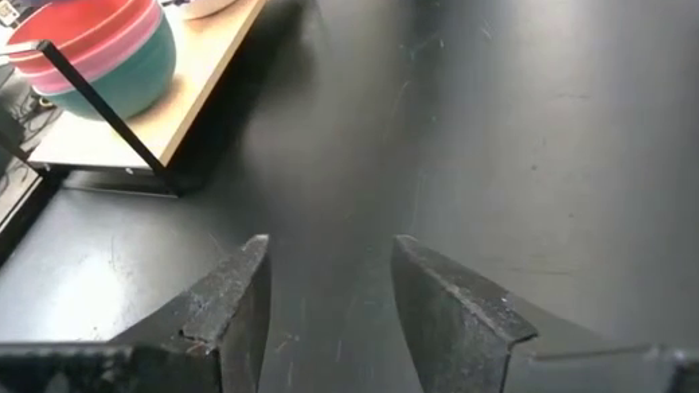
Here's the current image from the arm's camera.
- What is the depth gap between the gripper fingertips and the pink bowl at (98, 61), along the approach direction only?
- Around 287 mm to go.
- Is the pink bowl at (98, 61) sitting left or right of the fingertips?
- I'm going with left.
